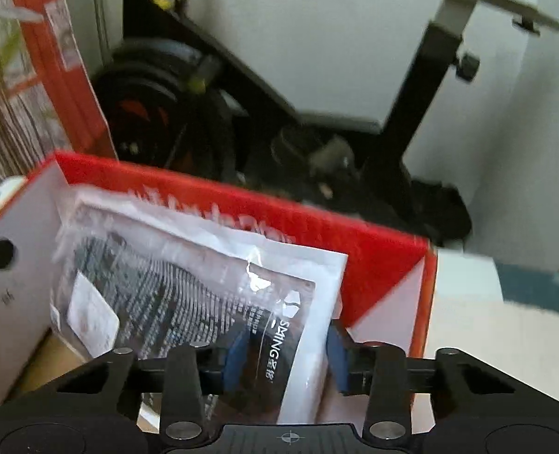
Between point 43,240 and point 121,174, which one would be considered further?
point 43,240

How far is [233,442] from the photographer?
0.056 meters

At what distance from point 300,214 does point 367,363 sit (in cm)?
10.6

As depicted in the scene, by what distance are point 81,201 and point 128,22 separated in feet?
1.834

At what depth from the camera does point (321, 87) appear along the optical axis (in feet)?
2.887

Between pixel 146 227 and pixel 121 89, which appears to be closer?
pixel 146 227

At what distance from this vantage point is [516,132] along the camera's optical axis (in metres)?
0.658

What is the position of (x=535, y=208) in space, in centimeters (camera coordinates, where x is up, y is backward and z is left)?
(4.2, -51.8, -47.5)

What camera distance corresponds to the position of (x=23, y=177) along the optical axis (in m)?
0.462

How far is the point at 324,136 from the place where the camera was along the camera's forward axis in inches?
26.05

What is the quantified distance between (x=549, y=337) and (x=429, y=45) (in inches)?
18.17

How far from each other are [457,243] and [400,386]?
944 mm

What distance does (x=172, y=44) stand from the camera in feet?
2.016

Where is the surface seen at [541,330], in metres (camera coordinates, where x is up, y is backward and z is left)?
(-0.096, -0.254, -0.253)

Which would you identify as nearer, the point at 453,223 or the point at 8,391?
the point at 8,391

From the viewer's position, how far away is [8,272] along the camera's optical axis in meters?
0.222

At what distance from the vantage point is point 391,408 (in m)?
0.066

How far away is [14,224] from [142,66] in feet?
1.813

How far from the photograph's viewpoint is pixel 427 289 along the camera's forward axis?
15.7cm

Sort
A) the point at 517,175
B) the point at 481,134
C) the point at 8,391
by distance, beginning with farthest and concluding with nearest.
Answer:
the point at 481,134 → the point at 517,175 → the point at 8,391

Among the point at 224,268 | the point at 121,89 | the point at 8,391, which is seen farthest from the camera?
the point at 121,89

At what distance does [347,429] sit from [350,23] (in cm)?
86.9

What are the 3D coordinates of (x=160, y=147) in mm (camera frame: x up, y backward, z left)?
(197, -805, 292)
